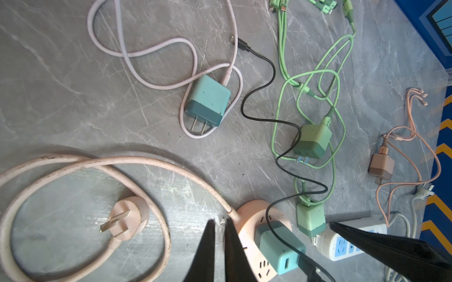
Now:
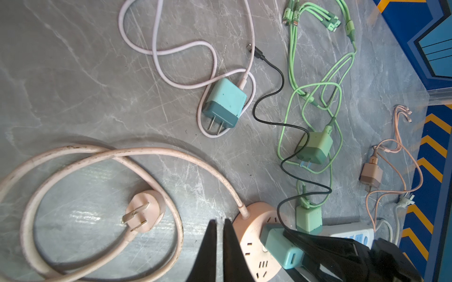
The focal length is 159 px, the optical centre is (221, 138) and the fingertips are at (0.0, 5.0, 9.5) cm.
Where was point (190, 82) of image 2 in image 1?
[170, 82]
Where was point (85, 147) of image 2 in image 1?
[61, 157]
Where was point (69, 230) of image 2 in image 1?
[54, 240]
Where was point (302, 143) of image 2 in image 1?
[297, 138]
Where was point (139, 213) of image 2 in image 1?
[120, 220]
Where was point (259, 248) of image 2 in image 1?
[256, 250]
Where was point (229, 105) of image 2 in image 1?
[211, 103]
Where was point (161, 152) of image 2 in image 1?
[134, 161]
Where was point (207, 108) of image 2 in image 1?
[188, 108]
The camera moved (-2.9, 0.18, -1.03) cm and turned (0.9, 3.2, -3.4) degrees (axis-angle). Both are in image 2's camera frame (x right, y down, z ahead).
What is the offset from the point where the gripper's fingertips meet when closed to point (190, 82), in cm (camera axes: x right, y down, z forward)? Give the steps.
Match in image 1: (170, 82)
Lens distortion: small
Corrected for the turn = (170, 82) rotated by (-0.9, -3.2, 3.4) degrees = (164, 81)
Parallax in x = 164 - 190 = -26 px
Pixels from centre = 164 - 221 = -57 px
Depth = (focal length * move right - pixels from centre * move ahead) / parallax = (159 * (-2.9) - (-57) * (-1.03)) / (-26) = (-461.1 - 58.71) / (-26) = -519.81 / (-26) = 20.0 cm
Right of the camera: about -3.9 cm
Down from the camera: about -6.6 cm
From the fingertips = (right, down, depth) - fingertips = (-3.9, -6.6, 20.0) - (0.0, 5.0, 9.5) = (-3.9, -11.6, 10.5) cm
Between the fingers? no
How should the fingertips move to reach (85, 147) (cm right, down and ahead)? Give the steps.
Match in image 1: (61, 157)
Lens distortion: small
Corrected for the turn = (61, 157) rotated by (-0.9, -3.2, 3.4) degrees = (41, 150)
Parallax in x = 41 - 85 = -44 px
Pixels from centre = 41 - 221 = -180 px
Depth = (focal length * move right - pixels from centre * move ahead) / parallax = (159 * (-2.9) - (-180) * (-1.03)) / (-44) = (-461.1 - 185.4) / (-44) = -646.5 / (-44) = 14.7 cm
Right of the camera = (x - centre x) * depth / focal length = (85 - 221) * 14.7 / 159 = -12.6 cm
Down from the camera = (y - centre y) * depth / focal length = (147 - 138) * 14.7 / 159 = 0.8 cm
From the fingertips = (right, down, depth) - fingertips = (-12.6, 0.8, 14.7) - (0.0, 5.0, 9.5) = (-12.6, -4.2, 5.2) cm
Between the fingers? no
